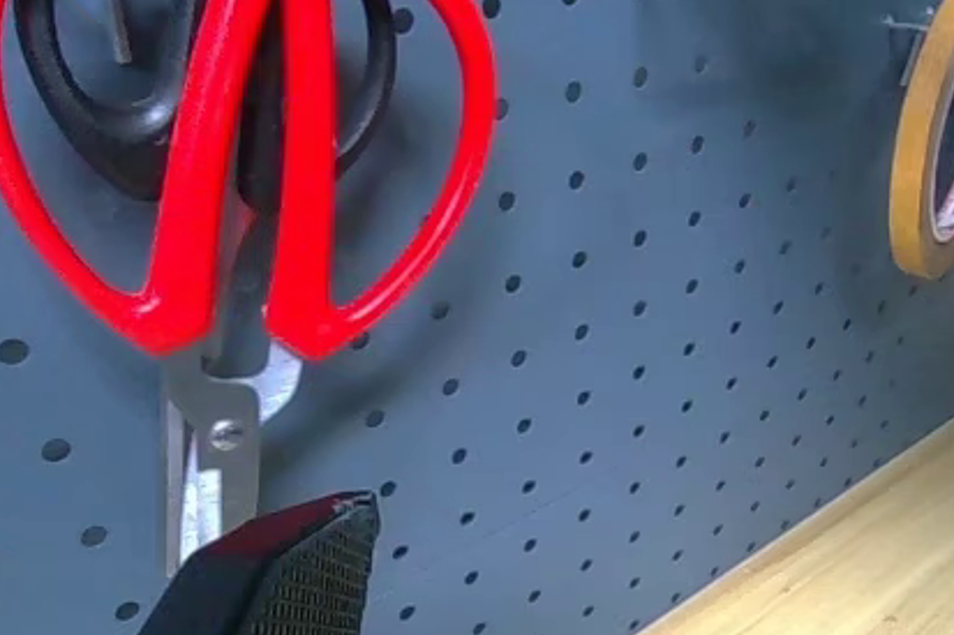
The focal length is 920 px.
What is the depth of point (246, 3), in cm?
14.2
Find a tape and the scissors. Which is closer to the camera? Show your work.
Tape: at (927, 232), depth ≈ 31.4 cm
Scissors: at (250, 12), depth ≈ 14.3 cm
Depths: 14.3 < 31.4
Closer to the camera: scissors
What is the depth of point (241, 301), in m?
0.18
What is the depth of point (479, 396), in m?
0.26
